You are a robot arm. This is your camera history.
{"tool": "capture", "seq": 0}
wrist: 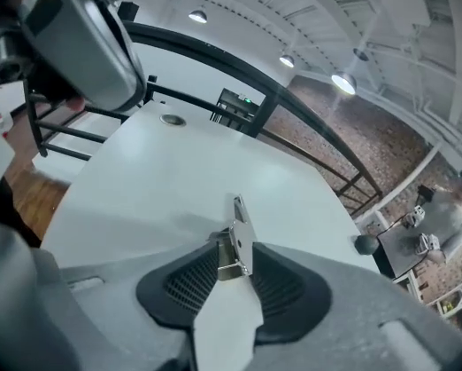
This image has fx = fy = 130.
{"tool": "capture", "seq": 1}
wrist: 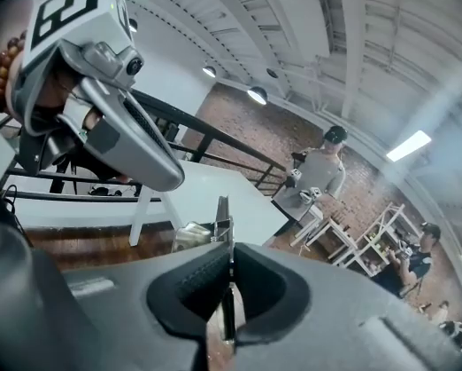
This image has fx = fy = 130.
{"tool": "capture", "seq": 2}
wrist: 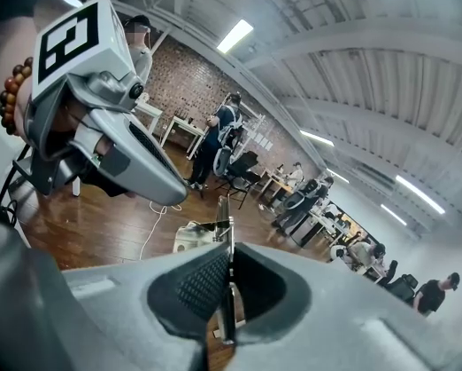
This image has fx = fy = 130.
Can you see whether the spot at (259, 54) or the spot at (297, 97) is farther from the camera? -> spot at (297, 97)
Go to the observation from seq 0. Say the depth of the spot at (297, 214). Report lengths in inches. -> 11.0
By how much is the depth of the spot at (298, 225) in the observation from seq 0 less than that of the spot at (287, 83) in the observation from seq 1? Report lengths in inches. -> 108.0
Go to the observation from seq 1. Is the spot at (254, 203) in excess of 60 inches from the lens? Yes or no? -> no
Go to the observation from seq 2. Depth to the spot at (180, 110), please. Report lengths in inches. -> 118.1
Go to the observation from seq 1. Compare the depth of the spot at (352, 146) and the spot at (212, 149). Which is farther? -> spot at (212, 149)
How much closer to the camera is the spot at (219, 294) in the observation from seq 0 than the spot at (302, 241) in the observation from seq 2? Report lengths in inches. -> 112.6
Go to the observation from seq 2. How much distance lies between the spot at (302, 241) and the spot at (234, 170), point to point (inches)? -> 98.0
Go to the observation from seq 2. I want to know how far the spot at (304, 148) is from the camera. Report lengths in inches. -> 204.2
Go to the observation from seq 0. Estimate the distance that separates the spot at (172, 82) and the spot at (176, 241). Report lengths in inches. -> 235.5
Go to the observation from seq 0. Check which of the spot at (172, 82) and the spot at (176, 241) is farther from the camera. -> spot at (172, 82)
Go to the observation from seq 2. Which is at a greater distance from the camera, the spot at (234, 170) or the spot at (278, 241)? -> spot at (234, 170)
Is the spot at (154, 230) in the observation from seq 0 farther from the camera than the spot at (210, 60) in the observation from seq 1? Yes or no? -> no
